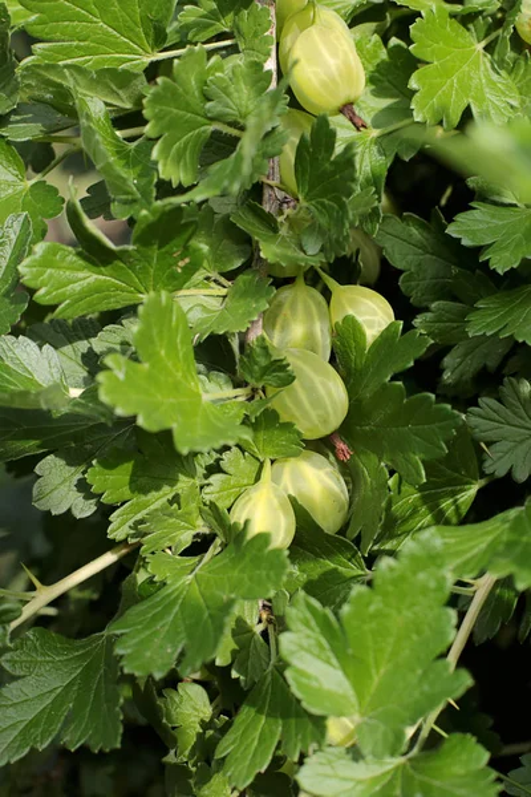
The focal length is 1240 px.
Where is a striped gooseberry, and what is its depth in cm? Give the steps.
Pixel: (325, 71)
Endpoints: (316, 24), (333, 113)
Apparent size = sqrt((333 - 316)^2 + (113 - 24)^2) = 91 px
Physical size ≈ 2.2 cm
Distance = focal length * physical size / apparent size = 1240 * 2.2 / 91 = 30.0 cm
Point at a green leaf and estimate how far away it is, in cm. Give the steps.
Pixel: (379, 651)
Endpoints: (336, 715), (440, 545)
Apparent size = sqrt((440 - 336)^2 + (715 - 545)^2) = 199 px
Physical size ≈ 4.0 cm
Distance = focal length * physical size / apparent size = 1240 * 4.0 / 199 = 24.9 cm
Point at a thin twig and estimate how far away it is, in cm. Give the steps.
Pixel: (72, 582)
Endpoints: (11, 623), (138, 542)
Apparent size = sqrt((138 - 11)^2 + (623 - 542)^2) = 151 px
Physical size ≈ 3.8 cm
Distance = focal length * physical size / apparent size = 1240 * 3.8 / 151 = 31.2 cm
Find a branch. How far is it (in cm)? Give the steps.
Pixel: (461, 643)
Endpoints: (417, 749), (489, 574)
Apparent size = sqrt((489 - 417)^2 + (749 - 574)^2) = 189 px
Physical size ≈ 4.5 cm
Distance = focal length * physical size / apparent size = 1240 * 4.5 / 189 = 29.5 cm
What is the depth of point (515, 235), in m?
0.313
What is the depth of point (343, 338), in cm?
30.8
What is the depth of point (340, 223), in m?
0.281
